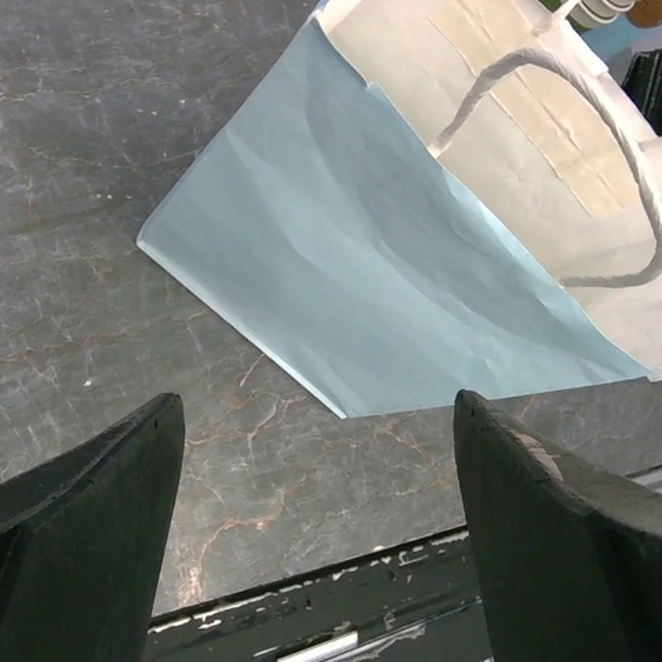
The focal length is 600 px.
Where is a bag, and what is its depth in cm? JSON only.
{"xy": [410, 224], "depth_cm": 25.4}
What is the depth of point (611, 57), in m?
0.751
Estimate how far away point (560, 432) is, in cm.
62.2
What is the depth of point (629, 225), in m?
0.337
